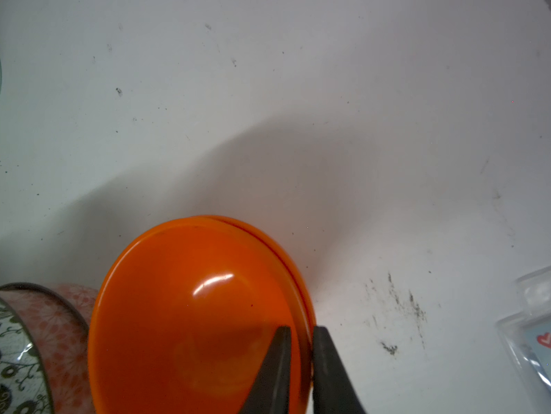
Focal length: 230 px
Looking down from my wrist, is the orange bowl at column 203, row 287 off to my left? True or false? True
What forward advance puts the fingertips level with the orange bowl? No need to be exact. 4 cm
